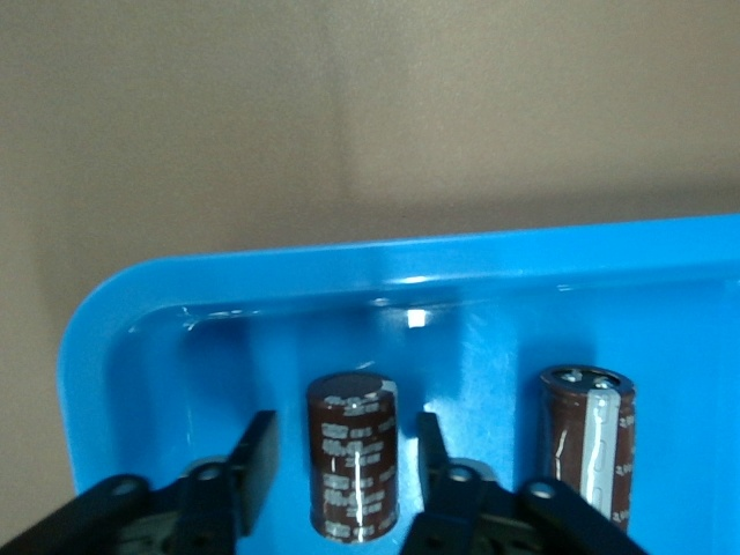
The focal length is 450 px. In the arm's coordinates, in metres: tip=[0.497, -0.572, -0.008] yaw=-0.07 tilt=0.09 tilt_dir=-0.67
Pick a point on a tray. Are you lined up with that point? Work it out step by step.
Tray: at (189, 343)
Where the gripper would land: (345, 451)
Offset right in the image ≈ -0.052 m
Offset up in the image ≈ 0.043 m
Image right, in the arm's axes = (cos(yaw), sin(yaw)) = (cos(-0.07), sin(-0.07)) = (0.998, -0.070)
Image up, in the arm's axes = (-sin(yaw), cos(yaw)) = (0.070, 0.998)
Move = offset right * image right + offset up * image up = -0.052 * (0.998, -0.070) + 0.043 * (0.070, 0.998) = (-0.049, 0.047) m
New position = tip + move = (0.497, -0.572) + (-0.049, 0.047) = (0.448, -0.525) m
Length of the move = sqrt((-0.049)^2 + 0.047^2) = 0.068 m
Lined up (within 0.02 m)? 0.068 >= 0.02, so no
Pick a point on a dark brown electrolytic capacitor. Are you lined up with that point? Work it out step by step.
Dark brown electrolytic capacitor: at (353, 430)
Where the gripper would land: (345, 451)
Offset right in the image ≈ 0.002 m
Offset up in the image ≈ 0.023 m
Image right, in the arm's axes = (cos(yaw), sin(yaw)) = (cos(-0.07), sin(-0.07)) = (0.998, -0.070)
Image up, in the arm's axes = (-sin(yaw), cos(yaw)) = (0.070, 0.998)
Move = offset right * image right + offset up * image up = 0.002 * (0.998, -0.070) + 0.023 * (0.070, 0.998) = (0.004, 0.023) m
New position = tip + move = (0.497, -0.572) + (0.004, 0.023) = (0.501, -0.549) m
Length of the move = sqrt(0.004^2 + 0.023^2) = 0.023 m
Lined up (within 0.02 m)? 0.023 >= 0.02, so no
